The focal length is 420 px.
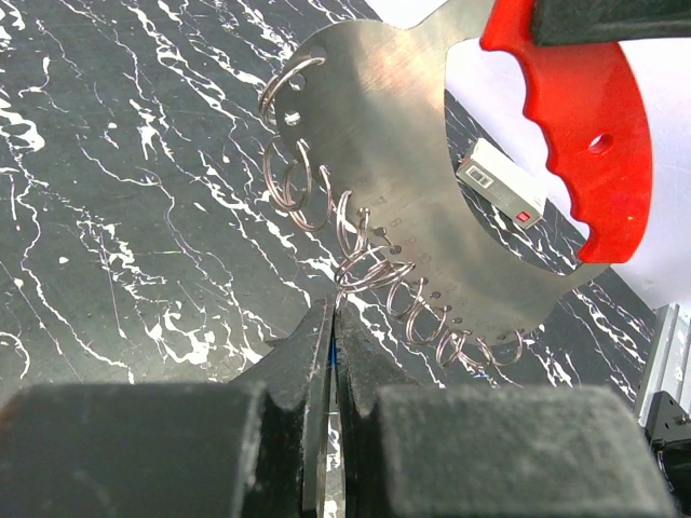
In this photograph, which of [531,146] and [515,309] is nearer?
[515,309]

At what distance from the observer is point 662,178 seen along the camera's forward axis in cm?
55.2

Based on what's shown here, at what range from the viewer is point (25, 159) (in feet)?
0.944

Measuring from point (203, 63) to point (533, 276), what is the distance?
1.275 feet

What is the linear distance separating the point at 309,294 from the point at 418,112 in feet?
0.773

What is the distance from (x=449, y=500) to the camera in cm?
2.9

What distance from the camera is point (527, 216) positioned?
52.0 centimetres

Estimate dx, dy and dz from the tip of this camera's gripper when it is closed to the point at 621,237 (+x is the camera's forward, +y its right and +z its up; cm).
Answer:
(0.1, 10.4, 2.8)

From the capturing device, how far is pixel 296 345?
0.339 feet

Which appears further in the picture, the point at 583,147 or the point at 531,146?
the point at 531,146

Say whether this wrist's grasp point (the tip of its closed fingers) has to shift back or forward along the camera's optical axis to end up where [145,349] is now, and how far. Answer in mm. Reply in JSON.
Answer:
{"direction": "forward", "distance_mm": 113}

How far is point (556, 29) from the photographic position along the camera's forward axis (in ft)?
0.322

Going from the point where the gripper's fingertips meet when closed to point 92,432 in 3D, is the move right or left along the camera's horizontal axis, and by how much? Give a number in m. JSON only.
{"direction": "left", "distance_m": 0.017}

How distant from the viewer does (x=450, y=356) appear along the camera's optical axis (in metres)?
0.362

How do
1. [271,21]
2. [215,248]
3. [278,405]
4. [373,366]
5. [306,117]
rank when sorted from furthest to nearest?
1. [271,21]
2. [215,248]
3. [306,117]
4. [373,366]
5. [278,405]

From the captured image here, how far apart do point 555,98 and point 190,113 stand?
336mm

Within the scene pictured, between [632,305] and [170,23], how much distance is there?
2.164ft

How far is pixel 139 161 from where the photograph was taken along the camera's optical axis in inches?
12.94

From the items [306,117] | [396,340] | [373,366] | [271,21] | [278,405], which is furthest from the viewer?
[271,21]

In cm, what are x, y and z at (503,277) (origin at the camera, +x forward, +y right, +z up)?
(15.8, 6.2, -0.6)

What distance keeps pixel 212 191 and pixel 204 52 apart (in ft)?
0.588

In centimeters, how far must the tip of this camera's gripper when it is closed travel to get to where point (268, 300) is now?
17.7

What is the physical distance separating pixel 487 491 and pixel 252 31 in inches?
21.37

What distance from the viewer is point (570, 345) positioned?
459 mm

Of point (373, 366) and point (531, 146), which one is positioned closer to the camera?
point (373, 366)

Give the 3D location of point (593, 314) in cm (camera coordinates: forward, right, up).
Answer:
(51.1, 31.1, -6.4)

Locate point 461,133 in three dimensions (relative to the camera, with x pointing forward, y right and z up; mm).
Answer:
(587, 172, 179)
